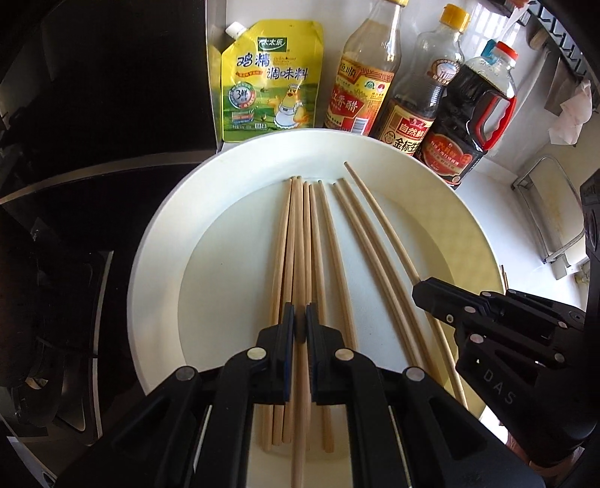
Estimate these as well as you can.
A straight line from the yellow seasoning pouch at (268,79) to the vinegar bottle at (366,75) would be twelve centimetres long.
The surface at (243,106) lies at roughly twenty-four centimetres from the camera.
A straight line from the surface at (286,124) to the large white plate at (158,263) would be twenty-three centimetres long.
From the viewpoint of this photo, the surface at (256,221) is twenty centimetres away.
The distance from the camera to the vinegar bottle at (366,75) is eighteen centimetres.
